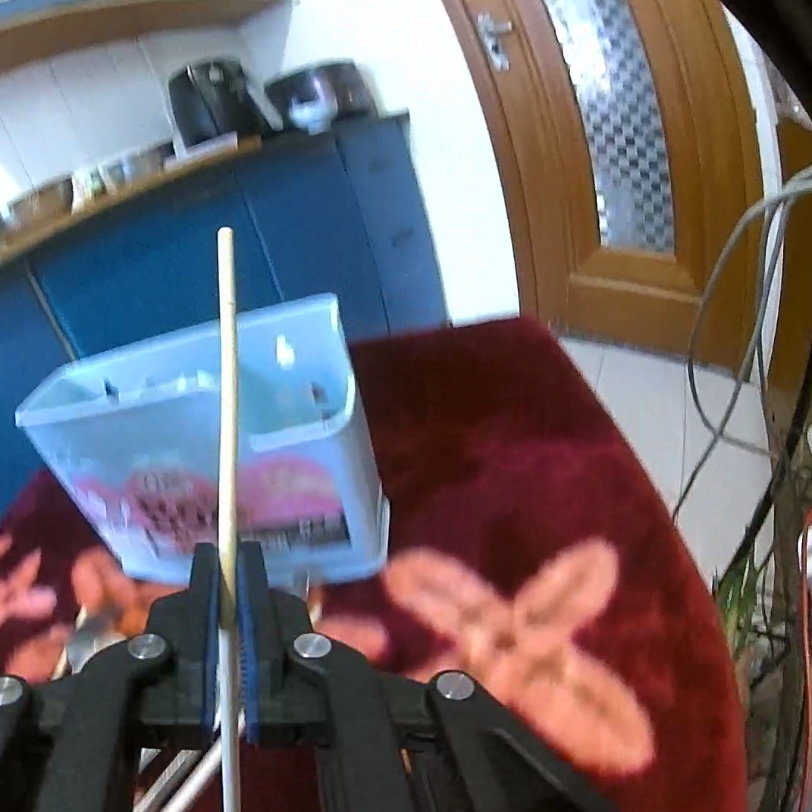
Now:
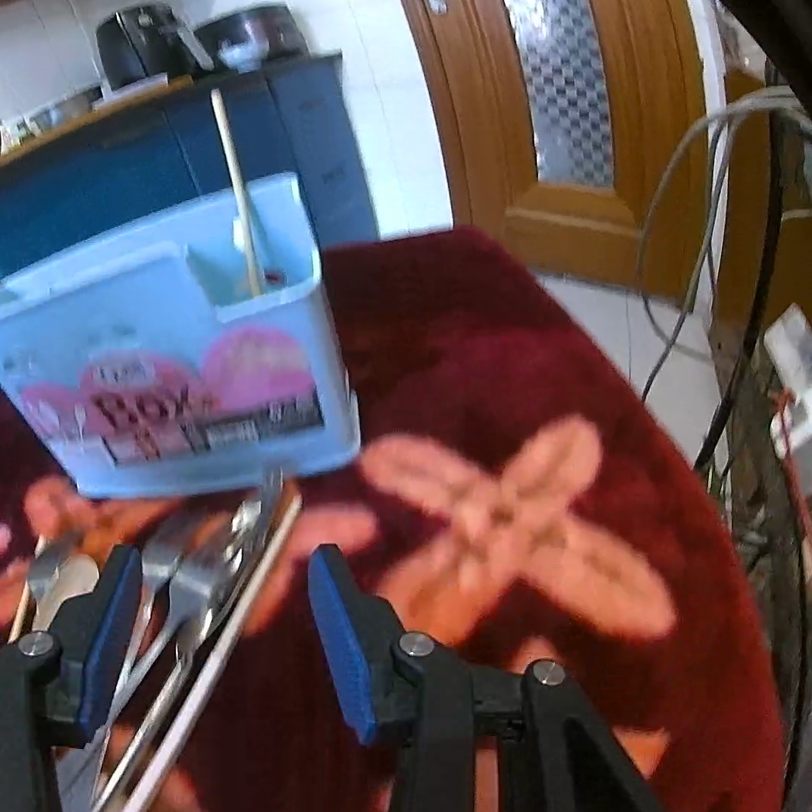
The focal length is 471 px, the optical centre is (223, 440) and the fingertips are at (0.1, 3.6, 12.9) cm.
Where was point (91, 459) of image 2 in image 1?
[135, 546]
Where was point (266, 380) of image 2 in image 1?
[297, 501]
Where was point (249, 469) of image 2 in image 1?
[279, 571]
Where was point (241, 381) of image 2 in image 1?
[274, 501]
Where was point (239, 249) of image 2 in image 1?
[284, 366]
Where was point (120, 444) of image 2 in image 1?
[162, 539]
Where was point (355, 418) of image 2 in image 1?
[385, 528]
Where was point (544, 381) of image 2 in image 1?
[575, 497]
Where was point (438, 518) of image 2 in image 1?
[445, 638]
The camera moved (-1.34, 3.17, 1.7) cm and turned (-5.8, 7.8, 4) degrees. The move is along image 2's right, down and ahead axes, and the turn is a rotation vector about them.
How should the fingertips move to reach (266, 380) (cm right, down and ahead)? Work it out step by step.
Same point in image 1: (297, 501)
Lens distortion: small
With the camera's turn undone = (297, 501) rotated by (5.8, -7.8, -4) degrees = (234, 450)
Parallax in y = 450 - 380 = 70 px
Pixels from centre = 450 - 440 = 10 px
Depth = (focal length * move down - pixels from centre * move ahead) / parallax = (471 * 3.17 - 10 * 1.7) / 70 = (1493.07 - 17) / 70 = 1476.07 / 70 = 21.1 cm
Right of the camera = (x - centre x) * depth / focal length = (266 - 223) * 21.1 / 471 = 1.9 cm
Down from the camera = (y - centre y) * depth / focal length = (380 - 440) * 21.1 / 471 = -2.7 cm
From the fingertips = (right, down, depth) - fingertips = (1.9, -2.7, 21.1) - (0.1, 3.6, 12.9) = (1.8, -6.3, 8.2) cm
Would closing now pinch that exact spot? no
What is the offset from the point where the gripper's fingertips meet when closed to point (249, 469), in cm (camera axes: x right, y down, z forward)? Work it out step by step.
Same point in image 1: (279, 571)
Lens distortion: too large to triangulate
Estimated depth ~ 24.9 cm
Right of the camera = (x - centre x) * depth / focal length = (249 - 223) * 24.9 / 471 = 1.4 cm
Down from the camera = (y - centre y) * depth / focal length = (469 - 440) * 24.9 / 471 = 1.5 cm
From the fingertips = (right, down, depth) - fingertips = (1.4, 1.5, 24.9) - (0.1, 3.6, 12.9) = (1.3, -2.1, 12.0) cm
Would closing now pinch that exact spot? no
